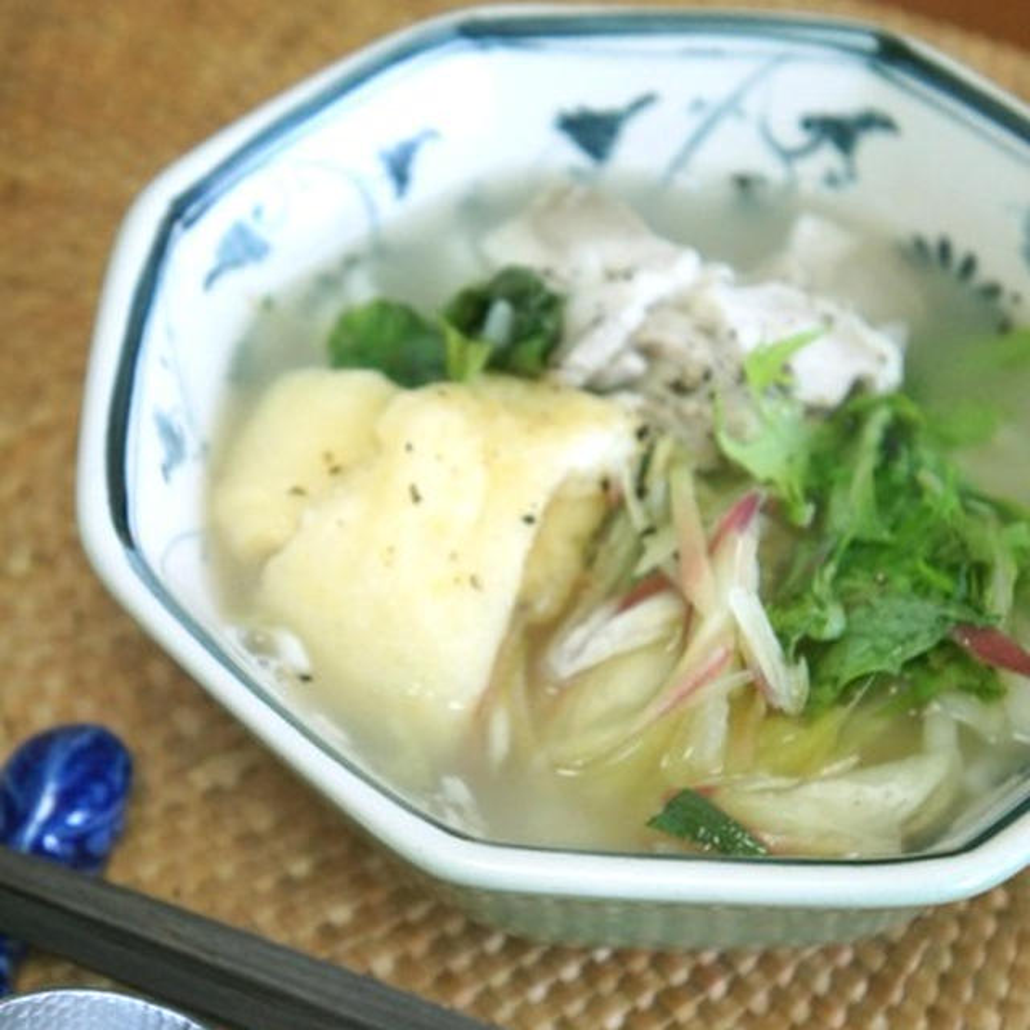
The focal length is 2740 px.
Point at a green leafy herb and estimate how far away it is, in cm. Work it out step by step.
Location: (892, 556)
Opposite edges: (892, 395), (895, 681)
Span in the image = sqrt((895 - 892)^2 + (681 - 395)^2) = 286 px
Physical span ≈ 4.3 cm
Distance = focal length * physical span / span in the image = 2740 * 4.3 / 286 = 41.2 cm
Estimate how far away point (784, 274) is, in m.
0.481
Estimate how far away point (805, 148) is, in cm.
50.6
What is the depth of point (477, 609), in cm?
41.3
